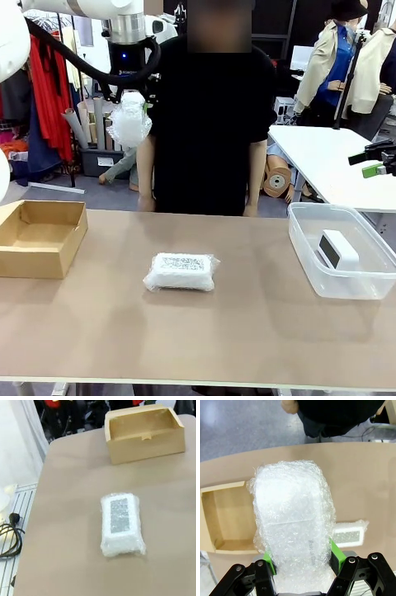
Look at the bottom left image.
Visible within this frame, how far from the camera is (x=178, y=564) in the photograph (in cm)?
52.3

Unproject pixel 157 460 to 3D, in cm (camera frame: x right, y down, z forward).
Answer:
(18.0, -11.8, 83.1)

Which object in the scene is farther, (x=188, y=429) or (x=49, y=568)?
(x=188, y=429)

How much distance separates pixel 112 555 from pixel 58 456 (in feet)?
1.77

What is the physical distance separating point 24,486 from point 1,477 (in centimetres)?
110.7

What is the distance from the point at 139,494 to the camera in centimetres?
72.5

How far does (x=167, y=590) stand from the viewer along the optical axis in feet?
1.59

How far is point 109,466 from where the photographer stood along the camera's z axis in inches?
34.10

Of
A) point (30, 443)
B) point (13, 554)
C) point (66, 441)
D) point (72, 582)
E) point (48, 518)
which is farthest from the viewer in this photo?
point (30, 443)

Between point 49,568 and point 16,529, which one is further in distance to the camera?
point 16,529

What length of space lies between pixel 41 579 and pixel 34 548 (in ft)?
0.34

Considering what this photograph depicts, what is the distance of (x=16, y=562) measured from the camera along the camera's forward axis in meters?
0.83

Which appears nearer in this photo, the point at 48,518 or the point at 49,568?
the point at 49,568

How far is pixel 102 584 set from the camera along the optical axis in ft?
1.75

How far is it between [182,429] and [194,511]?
0.957 ft

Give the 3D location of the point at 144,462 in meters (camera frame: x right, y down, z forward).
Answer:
(0.141, -0.111, 0.837)

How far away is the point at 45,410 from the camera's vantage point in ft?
7.96

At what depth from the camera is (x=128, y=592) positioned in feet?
1.65

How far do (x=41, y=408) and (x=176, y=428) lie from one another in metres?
2.20

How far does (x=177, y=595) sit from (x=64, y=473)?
22.32 inches

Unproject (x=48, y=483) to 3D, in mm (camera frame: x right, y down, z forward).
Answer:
(-160, -50, 875)

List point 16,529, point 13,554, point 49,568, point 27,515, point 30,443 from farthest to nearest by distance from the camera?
1. point 30,443
2. point 27,515
3. point 16,529
4. point 13,554
5. point 49,568

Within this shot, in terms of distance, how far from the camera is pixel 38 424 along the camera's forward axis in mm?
2385
